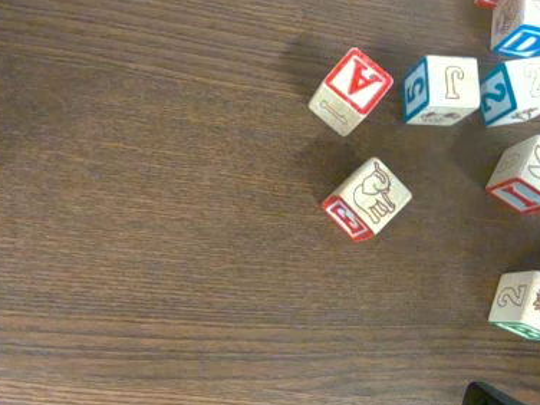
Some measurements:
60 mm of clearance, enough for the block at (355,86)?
yes

